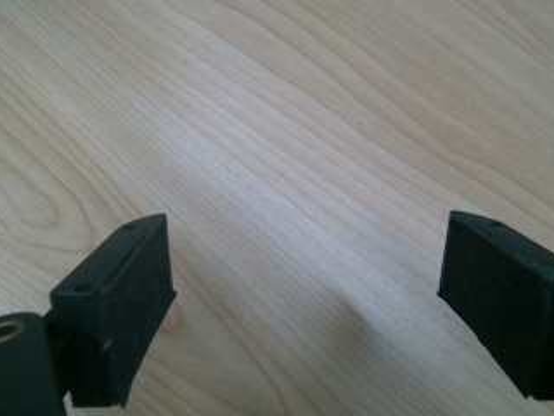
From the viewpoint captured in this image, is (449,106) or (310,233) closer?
(310,233)

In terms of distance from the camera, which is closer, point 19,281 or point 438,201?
point 19,281

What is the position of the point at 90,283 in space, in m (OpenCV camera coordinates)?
(-0.032, 0.013, 0.064)

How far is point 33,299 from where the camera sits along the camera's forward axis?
0.11 meters

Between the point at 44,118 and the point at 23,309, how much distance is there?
0.214 ft

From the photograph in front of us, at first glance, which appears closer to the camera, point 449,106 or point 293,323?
point 293,323

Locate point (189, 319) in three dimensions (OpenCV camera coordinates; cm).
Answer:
(-2.6, 3.4, 11.3)

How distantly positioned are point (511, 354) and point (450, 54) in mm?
157

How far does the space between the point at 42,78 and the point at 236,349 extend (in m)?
0.12

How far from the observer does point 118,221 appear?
12.1 cm

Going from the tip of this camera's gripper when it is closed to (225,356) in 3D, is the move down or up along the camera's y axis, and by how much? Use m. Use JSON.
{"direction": "down", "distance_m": 0.037}

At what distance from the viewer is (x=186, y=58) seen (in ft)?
0.50

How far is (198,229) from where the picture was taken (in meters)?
0.12

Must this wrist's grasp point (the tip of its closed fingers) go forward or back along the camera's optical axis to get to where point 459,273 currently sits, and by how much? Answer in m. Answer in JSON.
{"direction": "back", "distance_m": 0.023}

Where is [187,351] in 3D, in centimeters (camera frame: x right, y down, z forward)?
(-2.6, 4.2, 11.0)

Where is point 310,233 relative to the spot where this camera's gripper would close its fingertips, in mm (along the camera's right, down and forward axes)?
(3, 2, 20)

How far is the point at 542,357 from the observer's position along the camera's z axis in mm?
66

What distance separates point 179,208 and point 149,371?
0.05 metres

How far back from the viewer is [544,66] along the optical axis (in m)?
0.19

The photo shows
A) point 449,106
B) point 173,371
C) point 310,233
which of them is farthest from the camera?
point 449,106

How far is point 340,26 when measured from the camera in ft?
0.58

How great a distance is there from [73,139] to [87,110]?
1.3 cm

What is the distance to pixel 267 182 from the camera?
0.448ft

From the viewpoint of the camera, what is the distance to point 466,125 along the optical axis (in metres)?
0.17

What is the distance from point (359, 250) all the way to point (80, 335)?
0.308 feet

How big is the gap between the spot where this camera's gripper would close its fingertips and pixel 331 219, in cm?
2.6

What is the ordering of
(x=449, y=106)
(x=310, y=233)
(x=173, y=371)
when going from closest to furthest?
(x=173, y=371), (x=310, y=233), (x=449, y=106)
